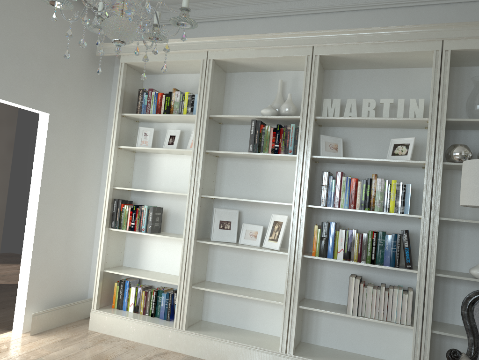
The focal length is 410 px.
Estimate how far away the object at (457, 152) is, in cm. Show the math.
Endpoints: (445, 153), (472, 153)
Physical size ~ 20.3 cm
Apparent size = 472 - 445 = 27 px
Distance = focal length * physical size / apparent size = 410 * 20.3 / 27 = 308.3 cm
